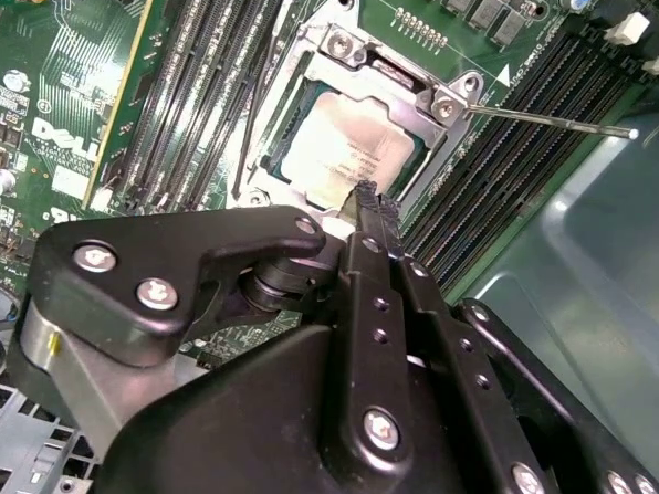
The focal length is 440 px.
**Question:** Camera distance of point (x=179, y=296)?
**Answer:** 2.9 in from the camera.

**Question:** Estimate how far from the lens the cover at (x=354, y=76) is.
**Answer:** 6.2 in.

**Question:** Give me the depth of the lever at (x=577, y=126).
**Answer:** Estimated at 4.9 in.

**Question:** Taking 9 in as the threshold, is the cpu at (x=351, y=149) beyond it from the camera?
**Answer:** No

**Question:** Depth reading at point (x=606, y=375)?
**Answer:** The depth is 5.6 in.

